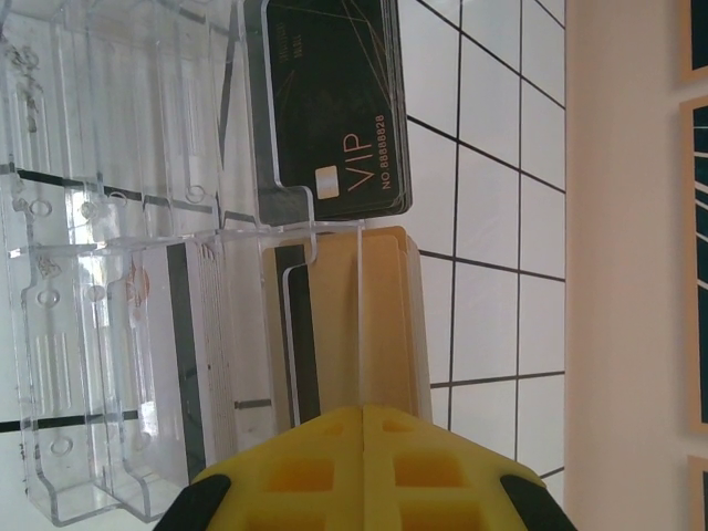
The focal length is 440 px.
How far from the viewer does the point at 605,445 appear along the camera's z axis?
45.2 centimetres

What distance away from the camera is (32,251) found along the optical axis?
174mm

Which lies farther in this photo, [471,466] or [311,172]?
[311,172]

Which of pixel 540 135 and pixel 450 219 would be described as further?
pixel 540 135

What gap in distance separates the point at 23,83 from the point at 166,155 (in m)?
0.059

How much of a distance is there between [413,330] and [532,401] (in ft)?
1.109

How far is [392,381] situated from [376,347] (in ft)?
0.038

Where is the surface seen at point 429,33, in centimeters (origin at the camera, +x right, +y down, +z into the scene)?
(6.1, -18.9, 34.6)

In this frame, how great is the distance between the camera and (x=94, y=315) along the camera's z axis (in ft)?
0.613

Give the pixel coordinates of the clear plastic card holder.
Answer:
(110, 221)

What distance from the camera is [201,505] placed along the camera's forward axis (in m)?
0.057

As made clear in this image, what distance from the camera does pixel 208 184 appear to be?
223mm

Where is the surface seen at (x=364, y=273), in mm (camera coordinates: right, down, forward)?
(4, 1, 146)

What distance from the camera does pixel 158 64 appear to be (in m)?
0.210

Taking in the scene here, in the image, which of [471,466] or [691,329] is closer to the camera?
[471,466]

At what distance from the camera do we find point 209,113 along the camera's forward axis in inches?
8.84

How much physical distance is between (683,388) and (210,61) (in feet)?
1.589

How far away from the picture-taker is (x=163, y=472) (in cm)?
16.6
